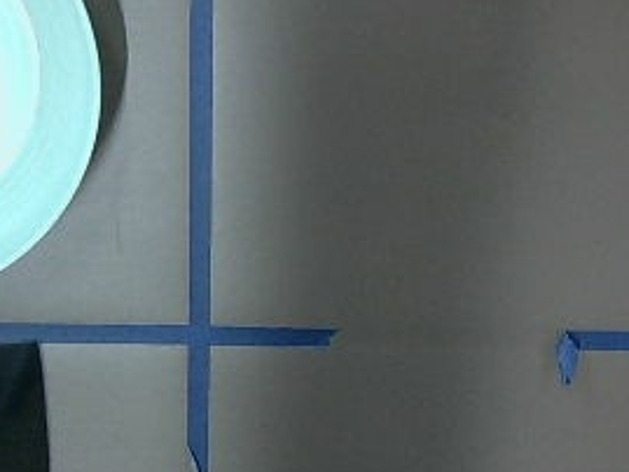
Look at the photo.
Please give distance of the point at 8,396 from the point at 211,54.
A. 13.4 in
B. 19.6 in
A.
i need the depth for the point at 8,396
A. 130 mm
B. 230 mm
A.
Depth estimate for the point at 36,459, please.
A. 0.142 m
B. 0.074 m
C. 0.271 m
A.
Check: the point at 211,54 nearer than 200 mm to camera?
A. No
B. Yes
A.
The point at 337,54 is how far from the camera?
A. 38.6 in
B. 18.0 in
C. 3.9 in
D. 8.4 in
B.
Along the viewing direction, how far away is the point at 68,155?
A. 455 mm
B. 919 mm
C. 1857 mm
A.
